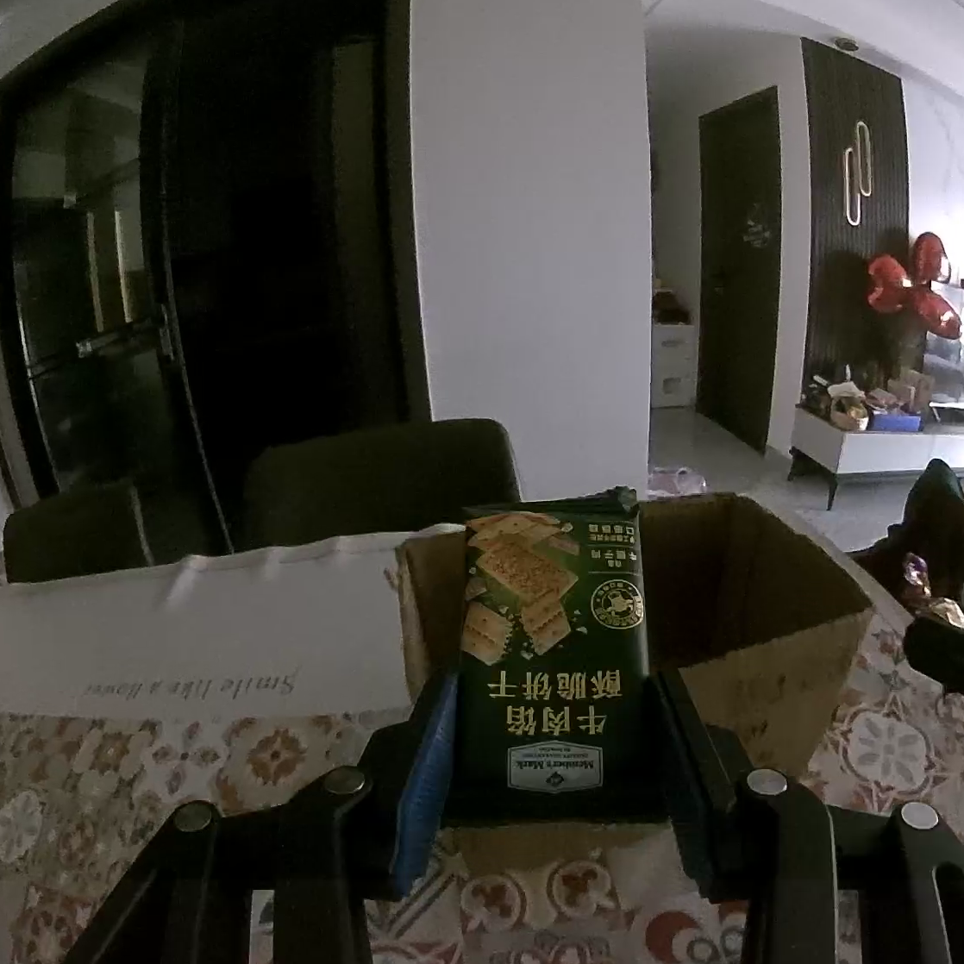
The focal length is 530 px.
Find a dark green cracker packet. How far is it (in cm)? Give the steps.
Position in the image: (553, 661)
Endpoints: (460, 657), (647, 653)
Apparent size = √((647 - 460)² + (657 - 653)²) = 187 px
Real size ≈ 4.2 cm
Depth = focal length · real size / apparent size = 530 · 4.2 / 187 = 11.9 cm
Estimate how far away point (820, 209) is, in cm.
182.0
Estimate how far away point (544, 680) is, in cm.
11.4
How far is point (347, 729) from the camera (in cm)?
36.5
